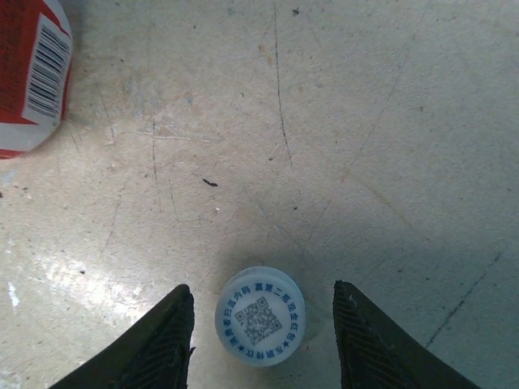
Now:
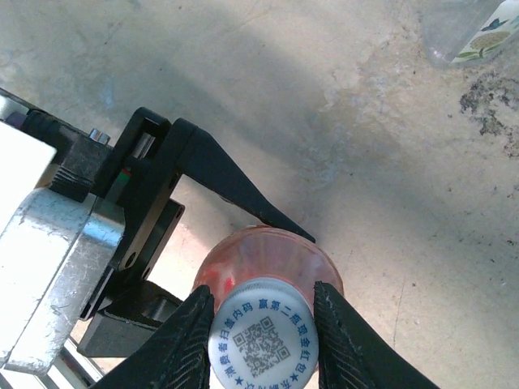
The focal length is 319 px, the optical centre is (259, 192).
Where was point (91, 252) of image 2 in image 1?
out of view
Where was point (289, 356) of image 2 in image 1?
moved
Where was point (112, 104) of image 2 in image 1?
out of view
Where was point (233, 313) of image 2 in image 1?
moved
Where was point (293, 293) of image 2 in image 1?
moved
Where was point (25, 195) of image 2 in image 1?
out of view
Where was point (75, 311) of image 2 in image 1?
moved
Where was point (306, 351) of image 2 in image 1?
moved
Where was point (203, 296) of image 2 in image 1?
on the gripper
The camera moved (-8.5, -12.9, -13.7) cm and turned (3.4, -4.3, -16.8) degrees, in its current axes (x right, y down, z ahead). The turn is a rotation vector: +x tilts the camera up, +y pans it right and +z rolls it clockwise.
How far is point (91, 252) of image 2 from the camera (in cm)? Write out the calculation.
In image 1: out of view, so can't triangulate
Estimated depth ~ 7.6 cm
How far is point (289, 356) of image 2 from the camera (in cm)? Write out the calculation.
In image 1: it moved, so can't triangulate
Estimated depth ~ 8.6 cm
